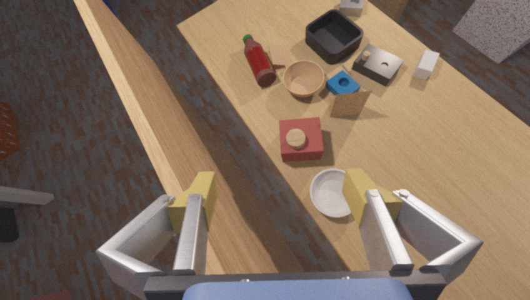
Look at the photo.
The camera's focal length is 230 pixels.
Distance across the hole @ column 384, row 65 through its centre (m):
0.02 metres
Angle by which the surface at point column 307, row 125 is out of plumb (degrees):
90°
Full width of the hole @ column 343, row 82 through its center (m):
0.03 metres
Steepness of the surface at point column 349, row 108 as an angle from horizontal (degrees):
90°
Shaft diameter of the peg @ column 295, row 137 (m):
0.04 metres
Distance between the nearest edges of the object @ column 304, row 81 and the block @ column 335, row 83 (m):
0.01 metres
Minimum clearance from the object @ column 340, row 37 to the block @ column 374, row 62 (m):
0.02 metres
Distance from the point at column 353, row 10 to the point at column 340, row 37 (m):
0.09 metres
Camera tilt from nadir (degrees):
21°
